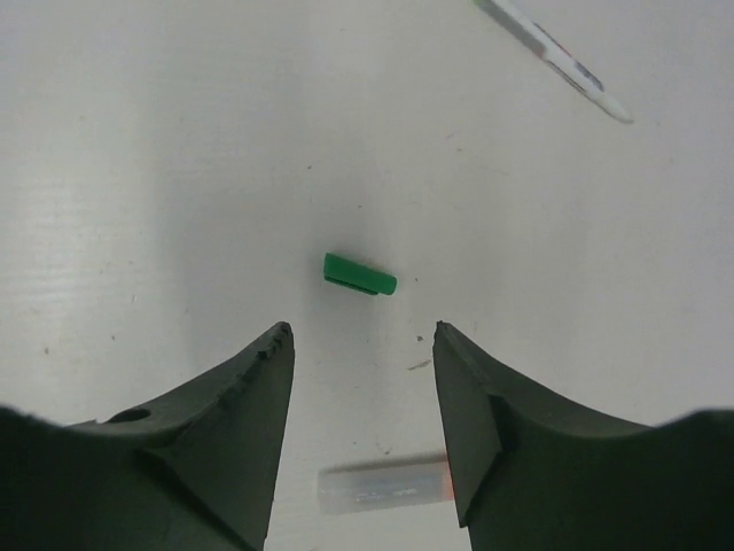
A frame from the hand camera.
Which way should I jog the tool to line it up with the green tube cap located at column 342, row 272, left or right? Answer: left
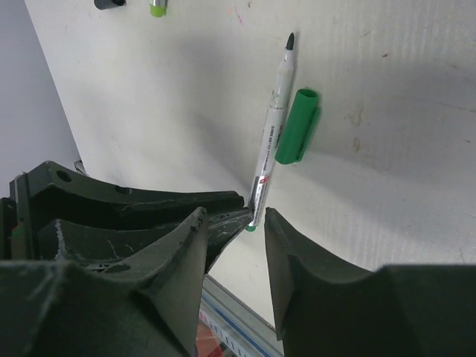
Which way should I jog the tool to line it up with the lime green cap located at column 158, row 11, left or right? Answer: left
